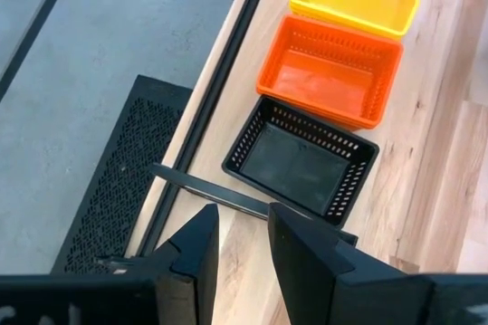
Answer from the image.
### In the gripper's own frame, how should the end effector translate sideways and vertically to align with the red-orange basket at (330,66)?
0.156 m to the right; 0.046 m up.

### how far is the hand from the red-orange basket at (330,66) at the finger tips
About 0.389 m.

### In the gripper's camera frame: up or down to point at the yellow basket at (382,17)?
Up.

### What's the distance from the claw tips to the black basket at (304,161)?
About 0.320 m.

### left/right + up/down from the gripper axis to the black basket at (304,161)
0.113 m to the right; 0.078 m down.

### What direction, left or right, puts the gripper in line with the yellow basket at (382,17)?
Right.

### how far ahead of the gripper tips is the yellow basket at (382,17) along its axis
About 0.337 m.

